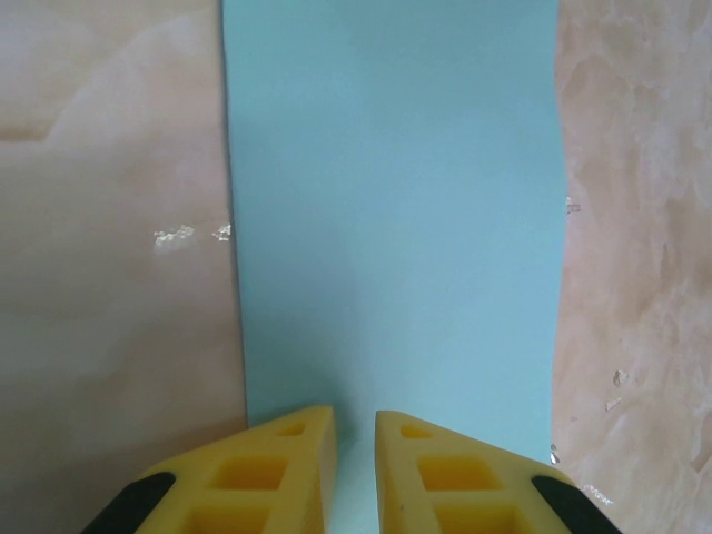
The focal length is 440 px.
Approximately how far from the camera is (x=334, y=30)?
9.2 cm

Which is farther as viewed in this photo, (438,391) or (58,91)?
(438,391)

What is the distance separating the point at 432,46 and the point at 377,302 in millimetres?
64

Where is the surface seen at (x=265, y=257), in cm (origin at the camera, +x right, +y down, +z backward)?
(-1.6, -0.3, -8.6)

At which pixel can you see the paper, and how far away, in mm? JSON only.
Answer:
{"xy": [388, 223], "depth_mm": 102}

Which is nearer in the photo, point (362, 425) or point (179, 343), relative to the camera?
point (179, 343)

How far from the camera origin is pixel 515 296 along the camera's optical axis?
128 mm

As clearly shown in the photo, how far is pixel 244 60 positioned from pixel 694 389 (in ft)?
0.765

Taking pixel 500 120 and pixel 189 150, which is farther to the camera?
pixel 500 120

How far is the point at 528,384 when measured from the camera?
0.434ft

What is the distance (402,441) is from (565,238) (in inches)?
3.85

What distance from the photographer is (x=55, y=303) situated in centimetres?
6.7

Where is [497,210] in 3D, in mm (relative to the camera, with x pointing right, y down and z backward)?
(42, -17, -122)

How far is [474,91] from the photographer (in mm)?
116

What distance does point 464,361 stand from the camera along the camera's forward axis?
0.117m

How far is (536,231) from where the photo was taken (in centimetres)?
13.2

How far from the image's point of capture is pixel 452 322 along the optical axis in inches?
4.48

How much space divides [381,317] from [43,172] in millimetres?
69
